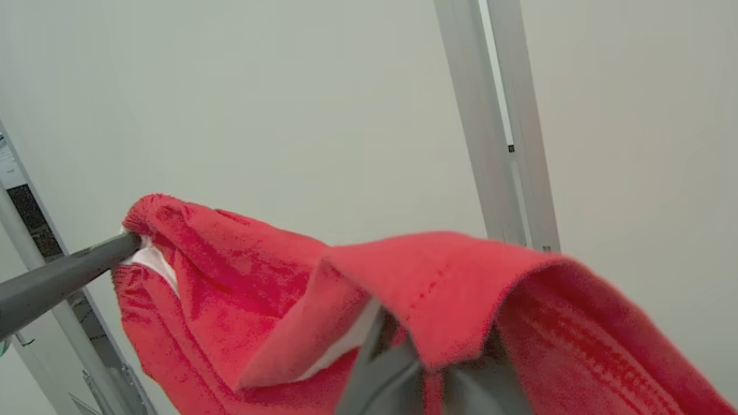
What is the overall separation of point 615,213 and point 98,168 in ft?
2.684

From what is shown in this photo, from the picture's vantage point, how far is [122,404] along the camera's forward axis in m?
1.213

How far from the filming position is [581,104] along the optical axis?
0.451 m

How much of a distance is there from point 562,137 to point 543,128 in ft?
0.065

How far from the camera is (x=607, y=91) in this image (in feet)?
1.428

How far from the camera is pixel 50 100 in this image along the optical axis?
0.927 meters

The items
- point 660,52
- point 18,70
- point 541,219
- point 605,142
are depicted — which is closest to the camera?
point 660,52

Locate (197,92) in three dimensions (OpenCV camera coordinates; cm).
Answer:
(-22.3, -14.9, 72.4)

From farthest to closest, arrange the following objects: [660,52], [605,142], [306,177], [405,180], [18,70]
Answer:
[18,70] → [306,177] → [405,180] → [605,142] → [660,52]

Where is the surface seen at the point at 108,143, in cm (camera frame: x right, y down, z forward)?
(-40.9, -10.0, 87.7)

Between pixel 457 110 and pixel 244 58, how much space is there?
0.930 feet

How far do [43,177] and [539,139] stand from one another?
94.4cm

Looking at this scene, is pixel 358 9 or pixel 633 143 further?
pixel 358 9

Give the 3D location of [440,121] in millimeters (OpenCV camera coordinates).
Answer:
(74, -86, 537)

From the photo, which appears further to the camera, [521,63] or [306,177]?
[306,177]

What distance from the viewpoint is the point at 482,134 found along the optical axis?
1.697 feet

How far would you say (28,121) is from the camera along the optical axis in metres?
0.999

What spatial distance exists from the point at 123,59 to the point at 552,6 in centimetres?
60.9

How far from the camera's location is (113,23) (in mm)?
772

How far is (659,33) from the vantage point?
400mm

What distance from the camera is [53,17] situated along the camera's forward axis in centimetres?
84.7

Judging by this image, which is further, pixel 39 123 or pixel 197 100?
pixel 39 123

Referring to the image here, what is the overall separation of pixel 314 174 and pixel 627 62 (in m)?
0.372
